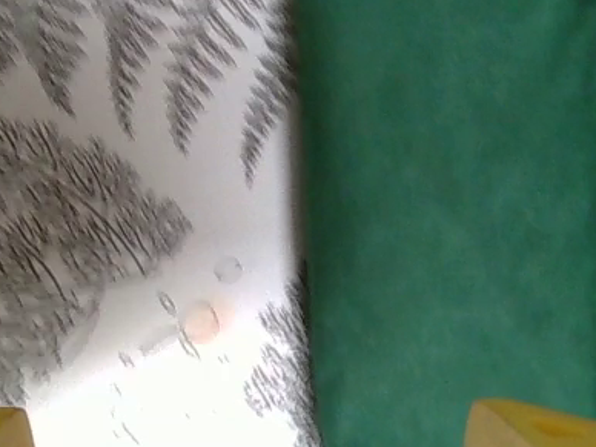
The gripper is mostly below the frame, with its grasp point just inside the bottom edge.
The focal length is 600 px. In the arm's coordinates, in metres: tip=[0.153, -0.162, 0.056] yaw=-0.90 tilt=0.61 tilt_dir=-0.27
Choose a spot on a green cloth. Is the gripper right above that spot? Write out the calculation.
Green cloth: pixel (513, 2)
Spot straight below the gripper: (151, 348)
Error right in the image ≈ 0.103 m
Error up in the image ≈ 0.082 m
Image right, in the arm's axes = (cos(yaw), sin(yaw)) = (cos(-0.90), sin(-0.90)) = (0.622, -0.783)
Image up, in the arm's axes = (-sin(yaw), cos(yaw)) = (0.783, 0.622)
Move = error right · image right + error up · image up = 0.103 · (0.622, -0.783) + 0.082 · (0.783, 0.622) = (0.128, -0.030) m
New position = tip + move = (0.153, -0.162) + (0.128, -0.030) = (0.281, -0.192) m
Distance to move = √(0.128² + (-0.030)²) = 0.131 m
Lined up (within 0.02 m)? 0.131 ≥ 0.02, so no
